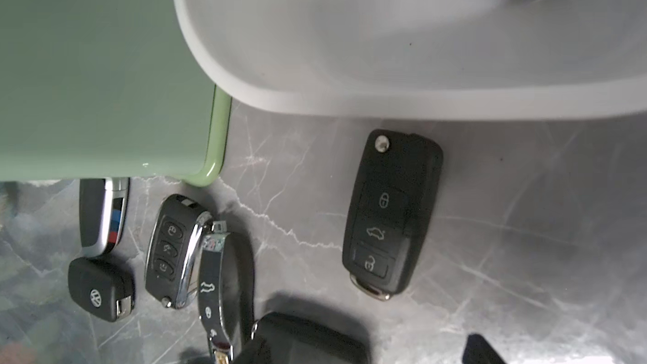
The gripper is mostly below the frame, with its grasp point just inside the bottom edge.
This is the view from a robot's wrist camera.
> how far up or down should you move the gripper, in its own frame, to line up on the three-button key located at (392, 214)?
2.1 centimeters up.
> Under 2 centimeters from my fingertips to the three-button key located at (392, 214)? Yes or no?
No.
